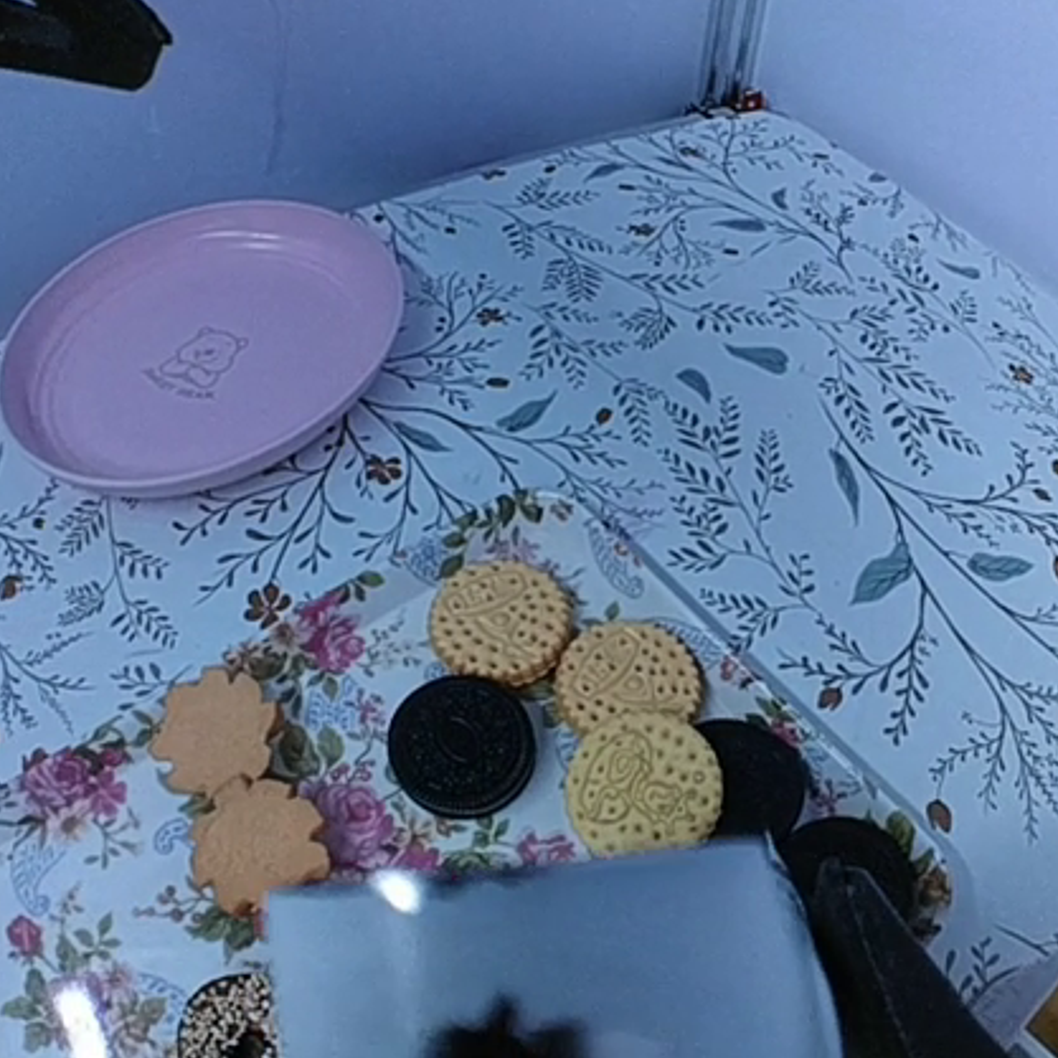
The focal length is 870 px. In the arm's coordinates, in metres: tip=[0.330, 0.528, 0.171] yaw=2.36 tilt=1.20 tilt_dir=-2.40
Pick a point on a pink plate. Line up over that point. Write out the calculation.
Pink plate: at (199, 343)
Going straight down, the gripper lands at: (602, 1036)
Gap right in the image: about -0.200 m
Gap up in the image: about 0.272 m
Image right, in the arm's axes = (cos(yaw), sin(yaw)) = (cos(2.36), sin(2.36)) = (-0.710, 0.704)
Image up, in the arm's axes = (-sin(yaw), cos(yaw)) = (-0.704, -0.710)
Move = gap right * image right + gap up * image up = -0.200 * (-0.710, 0.704) + 0.272 * (-0.704, -0.710) = (-0.049, -0.334) m
Target = tip + move = (0.330, 0.528) + (-0.049, -0.334) = (0.281, 0.194) m
Length of the move = sqrt((-0.049)^2 + (-0.334)^2) = 0.338 m
Lined up before the move (within 0.02 m)? 0.338 >= 0.02, so no
